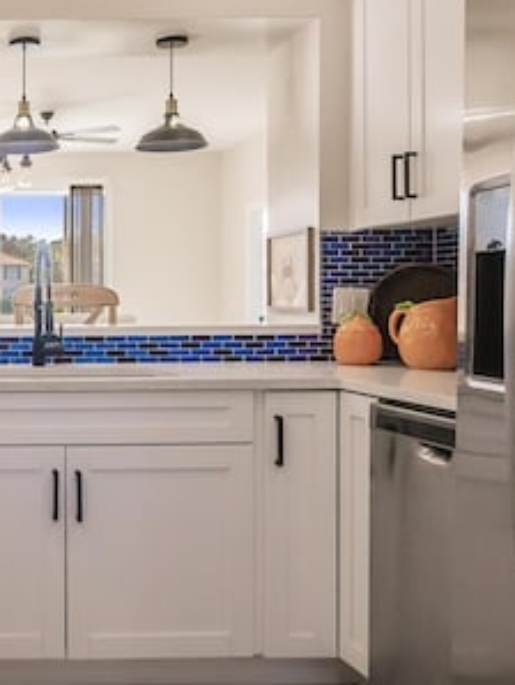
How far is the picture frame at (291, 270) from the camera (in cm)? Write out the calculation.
Edges: (292, 230), (292, 314)
Physical span ~ 28.9 cm
Apparent span = 314 - 230 = 84 px
Focal length ~ 1100 px
Distance = focal length * physical span / apparent span = 1100 * 28.9 / 84 = 378.5 cm
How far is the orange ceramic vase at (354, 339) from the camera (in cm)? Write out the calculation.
Edges: (357, 313), (357, 366)
Physical span ~ 16.2 cm
Apparent span = 366 - 313 = 53 px
Distance = focal length * physical span / apparent span = 1100 * 16.2 / 53 = 336.2 cm
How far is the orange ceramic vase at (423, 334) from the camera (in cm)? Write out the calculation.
Edges: (428, 300), (428, 371)
Physical span ~ 19.9 cm
Apparent span = 371 - 300 = 71 px
Distance = focal length * physical span / apparent span = 1100 * 19.9 / 71 = 308.3 cm
